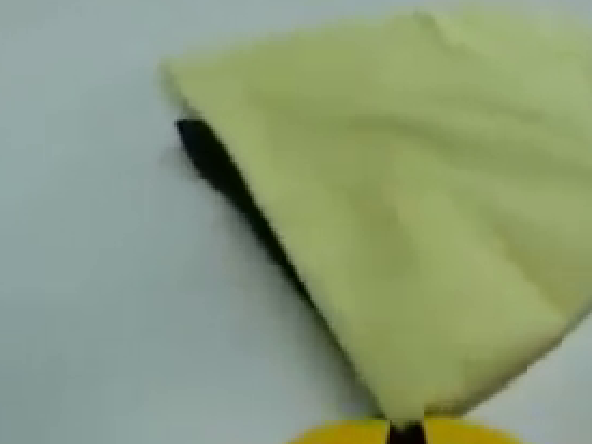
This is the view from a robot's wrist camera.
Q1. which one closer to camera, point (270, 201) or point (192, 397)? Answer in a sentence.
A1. Point (192, 397) is nearer.

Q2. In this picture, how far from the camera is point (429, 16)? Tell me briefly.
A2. Maybe 0.301 m.

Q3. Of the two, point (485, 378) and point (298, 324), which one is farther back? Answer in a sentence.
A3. Point (298, 324) is farther.

